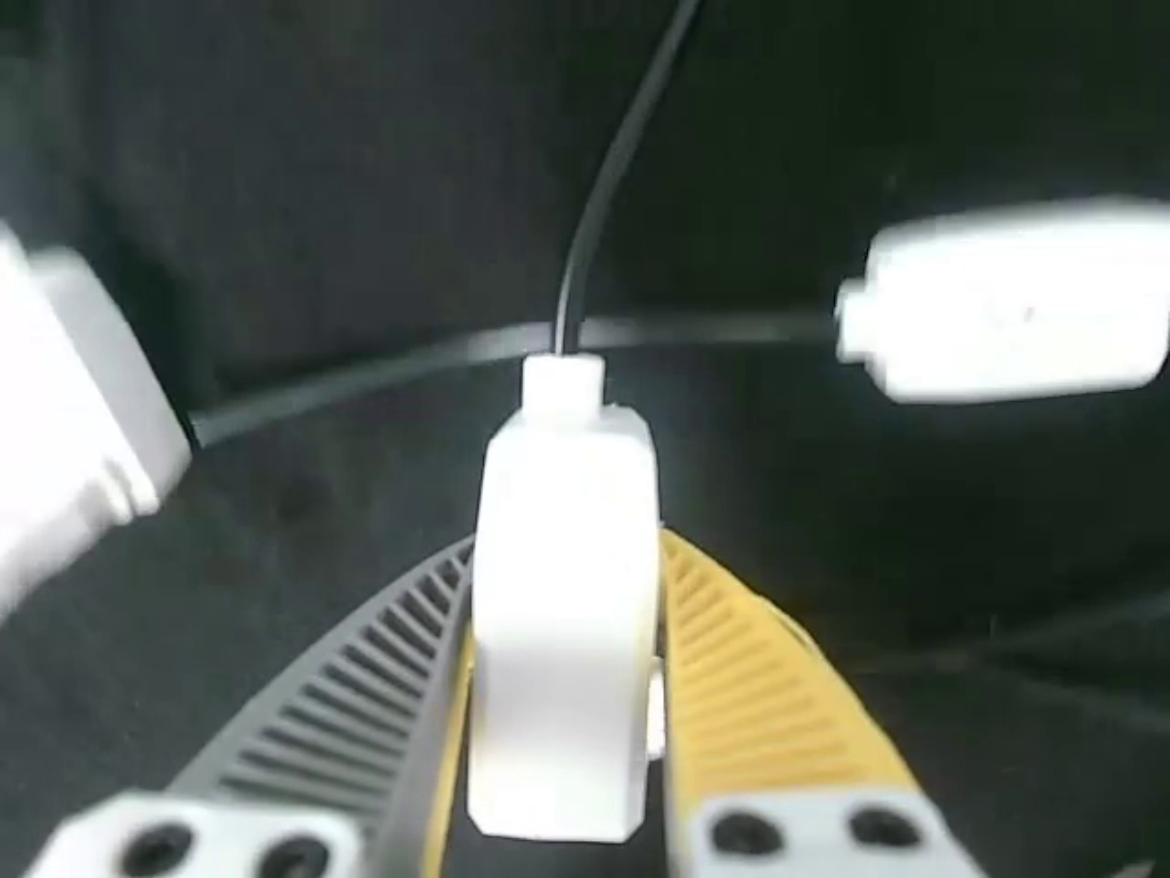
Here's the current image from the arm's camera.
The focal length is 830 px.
What gripper opening do I need for the white cabled block seen at 558,642?
Answer: 2.4 cm.
If you measured the white cabled block seen at 558,642 with a tape, what would you get along its longest side?
Answer: 6.7 cm.
depth of the white cabled block seen at 558,642
Answer: 10.8 cm.
